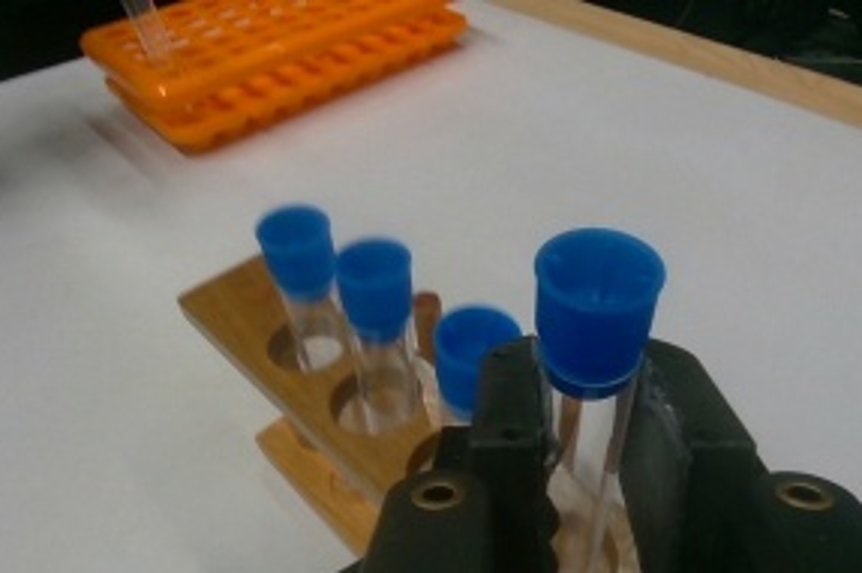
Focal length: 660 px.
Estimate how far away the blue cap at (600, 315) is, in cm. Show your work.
Real size ≈ 2.0 cm
Edge pixels: (600, 229), (600, 397)
Size in pixels = 397 − 229 = 168 px
Depth = focal length × real size / size in pixels = 660 × 2.0 / 168 = 7.9 cm
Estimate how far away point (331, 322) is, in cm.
16.2
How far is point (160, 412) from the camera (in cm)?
27.3
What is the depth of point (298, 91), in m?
0.428
